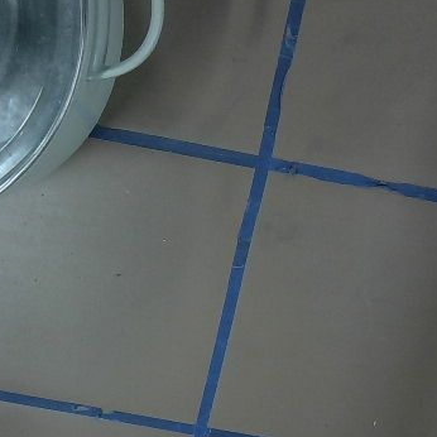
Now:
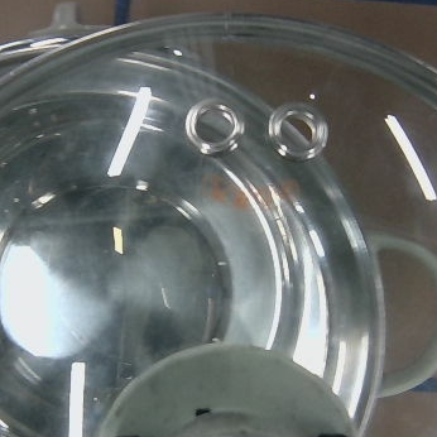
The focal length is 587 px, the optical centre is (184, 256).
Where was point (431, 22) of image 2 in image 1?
out of view
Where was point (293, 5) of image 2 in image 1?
out of view
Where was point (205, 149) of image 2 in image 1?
out of view
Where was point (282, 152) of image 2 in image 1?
out of view
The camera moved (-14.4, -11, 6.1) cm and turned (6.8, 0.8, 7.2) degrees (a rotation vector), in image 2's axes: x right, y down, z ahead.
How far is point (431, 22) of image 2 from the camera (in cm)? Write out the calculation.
Match in image 1: out of view, so can't triangulate
Depth by eye ~ 33.9 cm
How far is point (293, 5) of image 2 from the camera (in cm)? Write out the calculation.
Match in image 1: out of view, so can't triangulate
Depth by eye ~ 33.7 cm
